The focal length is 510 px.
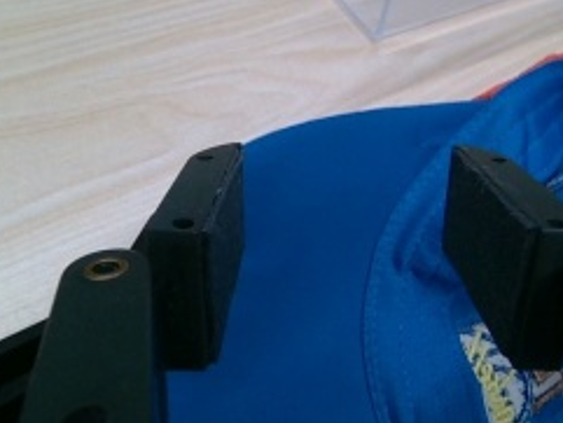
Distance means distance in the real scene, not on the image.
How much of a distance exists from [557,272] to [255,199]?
8.2 cm

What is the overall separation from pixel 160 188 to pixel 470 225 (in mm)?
116

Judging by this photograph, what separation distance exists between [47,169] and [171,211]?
11.7 centimetres

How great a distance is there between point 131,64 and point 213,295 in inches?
6.15

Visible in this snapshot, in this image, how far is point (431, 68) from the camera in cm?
22.3

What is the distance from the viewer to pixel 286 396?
14.2 cm

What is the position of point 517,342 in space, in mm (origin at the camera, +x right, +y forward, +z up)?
(38, 81, -21)

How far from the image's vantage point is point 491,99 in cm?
15.5

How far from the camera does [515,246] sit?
79mm

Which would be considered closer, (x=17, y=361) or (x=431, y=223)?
(x=17, y=361)

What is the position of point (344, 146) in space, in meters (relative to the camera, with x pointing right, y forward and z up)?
(0.018, 0.144, 0.019)

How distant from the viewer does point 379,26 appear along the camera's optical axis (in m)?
0.222

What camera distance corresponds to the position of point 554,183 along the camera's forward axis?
156 millimetres

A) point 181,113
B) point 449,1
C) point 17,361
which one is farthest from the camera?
point 449,1

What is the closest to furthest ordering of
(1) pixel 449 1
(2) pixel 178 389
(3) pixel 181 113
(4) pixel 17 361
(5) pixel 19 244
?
(4) pixel 17 361 < (2) pixel 178 389 < (5) pixel 19 244 < (3) pixel 181 113 < (1) pixel 449 1

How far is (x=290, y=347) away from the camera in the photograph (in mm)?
147

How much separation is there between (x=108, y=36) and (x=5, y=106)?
0.052m

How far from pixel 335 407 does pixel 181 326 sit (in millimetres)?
76

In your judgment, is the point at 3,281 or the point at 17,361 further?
the point at 3,281

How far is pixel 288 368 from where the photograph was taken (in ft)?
0.476

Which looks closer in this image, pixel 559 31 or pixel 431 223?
pixel 431 223

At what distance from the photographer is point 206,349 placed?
0.084m

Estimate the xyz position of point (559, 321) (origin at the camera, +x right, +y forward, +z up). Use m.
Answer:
(0.044, 0.078, -0.017)
